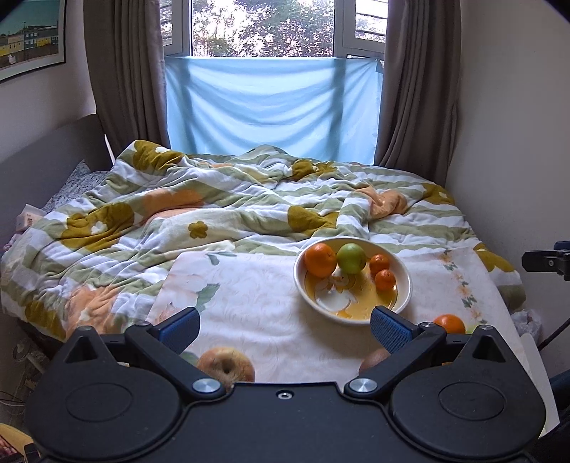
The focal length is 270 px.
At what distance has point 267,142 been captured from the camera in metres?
1.524

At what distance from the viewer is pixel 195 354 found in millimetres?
333

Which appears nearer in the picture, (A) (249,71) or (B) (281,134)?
(A) (249,71)

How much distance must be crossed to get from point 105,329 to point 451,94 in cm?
177.9

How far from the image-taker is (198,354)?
13.16 inches

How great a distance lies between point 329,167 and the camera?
1252 mm

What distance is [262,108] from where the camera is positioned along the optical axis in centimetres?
140.4

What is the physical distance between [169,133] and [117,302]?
4.054 feet

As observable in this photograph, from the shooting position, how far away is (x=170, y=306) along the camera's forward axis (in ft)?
1.300

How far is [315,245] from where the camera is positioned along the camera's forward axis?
1.558 feet

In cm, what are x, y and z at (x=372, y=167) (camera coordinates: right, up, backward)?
(46.9, 43.7, -133.4)

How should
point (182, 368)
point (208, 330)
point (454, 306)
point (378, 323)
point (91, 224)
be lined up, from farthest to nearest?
point (91, 224) → point (454, 306) → point (208, 330) → point (378, 323) → point (182, 368)

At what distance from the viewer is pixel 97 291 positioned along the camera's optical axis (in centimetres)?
64.3

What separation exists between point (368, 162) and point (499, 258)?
1.150 metres

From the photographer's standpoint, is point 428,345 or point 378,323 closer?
point 428,345

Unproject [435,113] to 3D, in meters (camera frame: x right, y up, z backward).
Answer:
(0.839, 0.756, -1.172)

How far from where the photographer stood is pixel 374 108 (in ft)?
4.512

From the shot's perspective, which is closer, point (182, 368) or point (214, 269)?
point (182, 368)

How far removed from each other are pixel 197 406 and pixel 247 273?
1.345 feet

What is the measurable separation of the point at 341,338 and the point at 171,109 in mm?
1615

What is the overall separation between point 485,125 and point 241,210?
3.824 ft

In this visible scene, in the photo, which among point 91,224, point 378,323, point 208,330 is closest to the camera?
point 378,323

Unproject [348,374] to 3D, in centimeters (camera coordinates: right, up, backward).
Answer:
(8.3, -16.5, -31.4)
